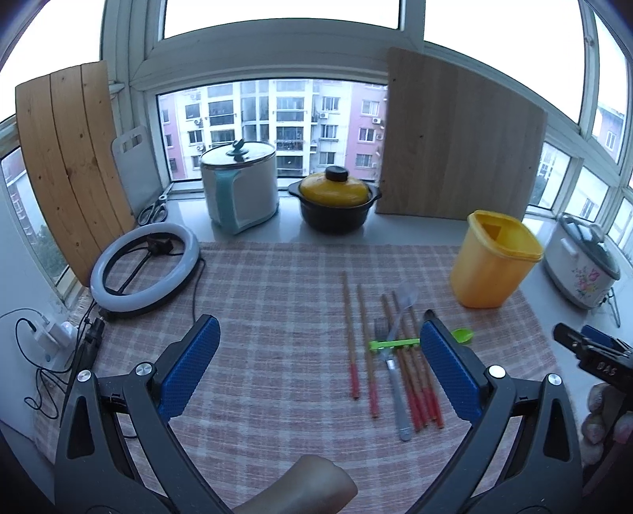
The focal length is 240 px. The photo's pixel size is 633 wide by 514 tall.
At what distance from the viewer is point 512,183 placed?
1.759 ft

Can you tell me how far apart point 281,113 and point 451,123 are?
0.433 meters

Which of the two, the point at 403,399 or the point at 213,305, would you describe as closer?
the point at 403,399

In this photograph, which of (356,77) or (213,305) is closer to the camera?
(213,305)

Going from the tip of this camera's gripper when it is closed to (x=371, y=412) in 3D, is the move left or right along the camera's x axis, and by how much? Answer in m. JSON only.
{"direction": "right", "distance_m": 0.065}

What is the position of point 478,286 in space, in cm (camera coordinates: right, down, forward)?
(26.4, 5.9, 33.1)

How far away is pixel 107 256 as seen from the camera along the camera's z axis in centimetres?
37.6

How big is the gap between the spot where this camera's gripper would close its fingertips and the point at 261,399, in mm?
198

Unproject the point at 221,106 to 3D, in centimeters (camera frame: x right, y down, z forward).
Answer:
(-25.7, -38.6, 53.8)

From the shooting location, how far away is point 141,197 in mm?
527

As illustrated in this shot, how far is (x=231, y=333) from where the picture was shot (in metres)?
0.317

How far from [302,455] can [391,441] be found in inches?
4.03

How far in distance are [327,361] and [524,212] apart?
2.593ft

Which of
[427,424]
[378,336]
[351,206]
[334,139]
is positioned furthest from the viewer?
[334,139]

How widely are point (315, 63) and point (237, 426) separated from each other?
653 mm

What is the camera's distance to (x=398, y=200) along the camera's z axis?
1.877ft

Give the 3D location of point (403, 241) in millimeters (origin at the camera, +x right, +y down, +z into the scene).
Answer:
(189, -20, 511)

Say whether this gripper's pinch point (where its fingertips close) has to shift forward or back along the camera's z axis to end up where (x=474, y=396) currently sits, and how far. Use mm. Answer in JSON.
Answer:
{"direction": "back", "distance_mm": 73}

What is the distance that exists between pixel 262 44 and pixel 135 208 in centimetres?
51.3

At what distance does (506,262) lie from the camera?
11.02 inches

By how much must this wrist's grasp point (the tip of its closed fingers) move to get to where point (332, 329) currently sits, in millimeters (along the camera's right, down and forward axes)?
(23, 78, 205)

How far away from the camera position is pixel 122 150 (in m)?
0.415

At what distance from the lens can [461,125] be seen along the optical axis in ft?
1.514

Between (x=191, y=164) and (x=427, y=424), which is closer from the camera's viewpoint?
(x=427, y=424)

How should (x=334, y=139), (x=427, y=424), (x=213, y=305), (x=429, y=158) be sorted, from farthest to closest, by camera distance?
(x=334, y=139) > (x=429, y=158) > (x=213, y=305) > (x=427, y=424)

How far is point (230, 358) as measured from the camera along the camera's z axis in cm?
28.7

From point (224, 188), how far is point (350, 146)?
0.389m
